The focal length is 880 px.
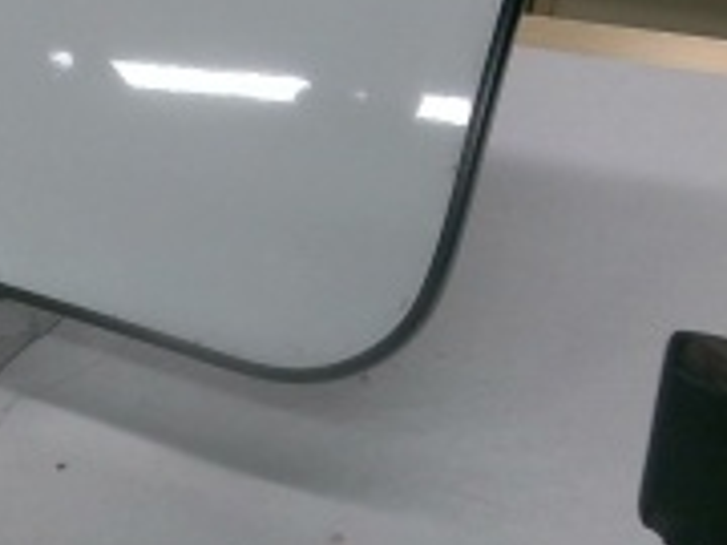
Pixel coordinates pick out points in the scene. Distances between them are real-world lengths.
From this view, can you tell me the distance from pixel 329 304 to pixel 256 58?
2.16 inches

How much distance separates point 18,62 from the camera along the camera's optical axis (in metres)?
0.198

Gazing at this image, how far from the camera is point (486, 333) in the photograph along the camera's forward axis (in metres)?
0.241

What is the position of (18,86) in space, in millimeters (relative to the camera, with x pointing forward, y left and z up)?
(197, 81, 44)

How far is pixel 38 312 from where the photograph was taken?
0.711 feet

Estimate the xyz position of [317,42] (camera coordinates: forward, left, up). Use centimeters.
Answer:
(18.7, 1.0, 4.8)

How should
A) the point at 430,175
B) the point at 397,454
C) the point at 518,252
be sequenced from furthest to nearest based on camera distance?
1. the point at 518,252
2. the point at 397,454
3. the point at 430,175

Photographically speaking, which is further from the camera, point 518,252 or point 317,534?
point 518,252

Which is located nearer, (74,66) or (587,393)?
(74,66)

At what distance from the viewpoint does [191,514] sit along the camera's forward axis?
0.592ft

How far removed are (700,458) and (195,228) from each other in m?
0.117

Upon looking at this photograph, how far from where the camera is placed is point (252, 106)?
187 millimetres

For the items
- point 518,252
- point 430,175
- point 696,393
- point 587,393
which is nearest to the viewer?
point 696,393

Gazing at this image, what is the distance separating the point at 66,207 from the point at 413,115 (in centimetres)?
7.8

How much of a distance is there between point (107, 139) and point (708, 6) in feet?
4.919

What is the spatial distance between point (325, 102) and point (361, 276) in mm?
37

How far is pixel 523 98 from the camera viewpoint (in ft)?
1.179

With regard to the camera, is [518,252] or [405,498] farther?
[518,252]

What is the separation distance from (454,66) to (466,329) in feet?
0.269

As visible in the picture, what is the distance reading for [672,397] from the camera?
3.92 inches

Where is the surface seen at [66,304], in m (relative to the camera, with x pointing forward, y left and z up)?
(0.189, 0.067, -0.007)

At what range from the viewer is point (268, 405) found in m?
0.209

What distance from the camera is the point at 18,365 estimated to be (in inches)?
8.28
